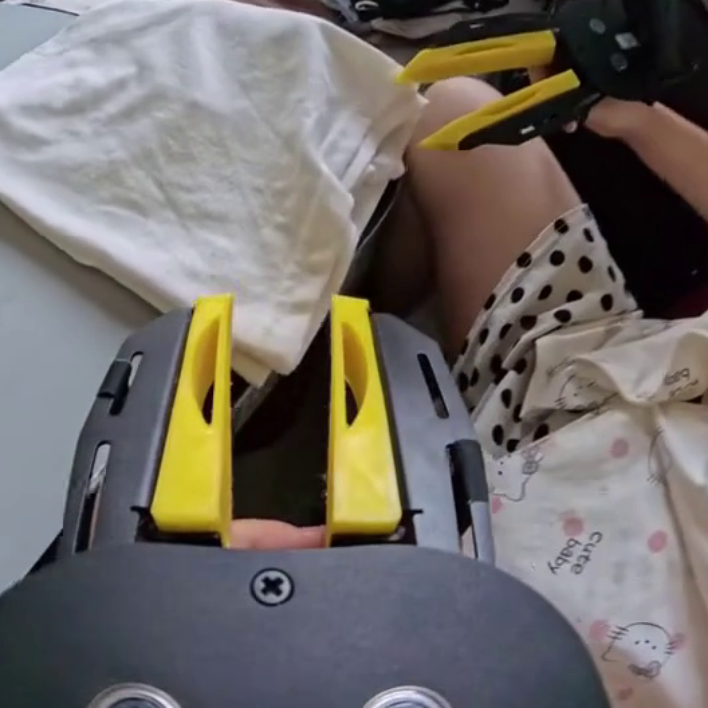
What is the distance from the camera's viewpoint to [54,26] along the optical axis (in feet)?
1.17

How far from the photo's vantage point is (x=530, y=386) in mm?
415

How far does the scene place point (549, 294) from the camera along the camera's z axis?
455mm

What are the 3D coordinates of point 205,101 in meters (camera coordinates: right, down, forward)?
(-0.136, -0.242, 0.289)

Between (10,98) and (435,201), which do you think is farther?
(435,201)

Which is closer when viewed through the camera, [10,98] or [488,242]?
[10,98]

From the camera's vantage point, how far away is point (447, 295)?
57.8 cm

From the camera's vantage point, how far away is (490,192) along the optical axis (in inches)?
19.81

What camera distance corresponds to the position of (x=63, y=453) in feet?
0.67

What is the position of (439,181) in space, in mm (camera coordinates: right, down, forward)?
(141, -261, 546)

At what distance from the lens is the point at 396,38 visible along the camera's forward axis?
652mm

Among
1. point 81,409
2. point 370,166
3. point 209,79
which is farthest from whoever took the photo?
point 370,166

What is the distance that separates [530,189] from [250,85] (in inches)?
15.88

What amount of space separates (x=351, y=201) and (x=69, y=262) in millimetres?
268

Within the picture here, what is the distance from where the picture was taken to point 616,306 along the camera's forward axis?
43.7 cm

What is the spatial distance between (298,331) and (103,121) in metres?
0.28

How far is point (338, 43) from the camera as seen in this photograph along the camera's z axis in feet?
1.09

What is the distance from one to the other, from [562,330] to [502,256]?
133mm

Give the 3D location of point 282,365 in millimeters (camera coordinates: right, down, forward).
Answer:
(-53, 9, 279)

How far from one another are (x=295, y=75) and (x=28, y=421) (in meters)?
0.41

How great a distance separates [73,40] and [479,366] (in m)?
0.70

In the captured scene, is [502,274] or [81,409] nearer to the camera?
[81,409]

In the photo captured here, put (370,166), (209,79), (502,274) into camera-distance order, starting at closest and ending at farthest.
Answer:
(209,79) → (370,166) → (502,274)
